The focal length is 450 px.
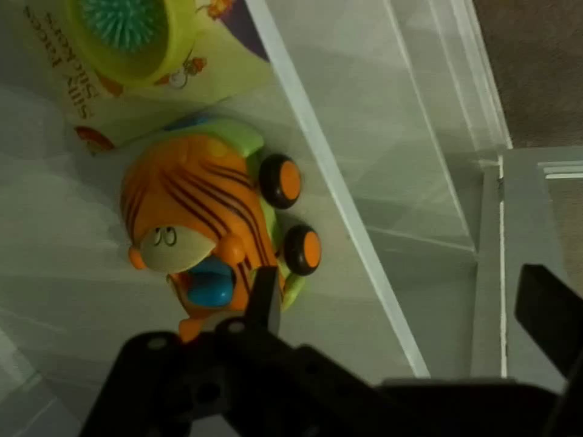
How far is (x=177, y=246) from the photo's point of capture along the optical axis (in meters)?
0.215

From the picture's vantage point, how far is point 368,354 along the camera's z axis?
0.964 feet

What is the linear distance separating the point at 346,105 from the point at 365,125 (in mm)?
32

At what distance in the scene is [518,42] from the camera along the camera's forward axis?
0.736m

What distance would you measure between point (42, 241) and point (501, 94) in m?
0.750

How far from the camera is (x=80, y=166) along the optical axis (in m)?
0.307

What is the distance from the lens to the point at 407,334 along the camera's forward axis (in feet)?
0.953

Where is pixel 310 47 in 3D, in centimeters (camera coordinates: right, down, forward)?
(2.1, -19.0, 49.5)

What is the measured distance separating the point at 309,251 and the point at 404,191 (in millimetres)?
314

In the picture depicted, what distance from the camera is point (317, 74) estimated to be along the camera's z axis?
506 mm

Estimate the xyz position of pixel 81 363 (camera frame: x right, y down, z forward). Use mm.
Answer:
(-201, 140, 441)

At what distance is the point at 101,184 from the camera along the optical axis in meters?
0.308

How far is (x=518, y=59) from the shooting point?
748 mm

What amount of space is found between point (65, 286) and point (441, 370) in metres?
0.347

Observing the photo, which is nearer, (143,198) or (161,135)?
(143,198)

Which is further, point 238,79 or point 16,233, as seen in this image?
point 16,233

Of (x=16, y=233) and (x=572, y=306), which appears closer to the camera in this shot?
(x=572, y=306)
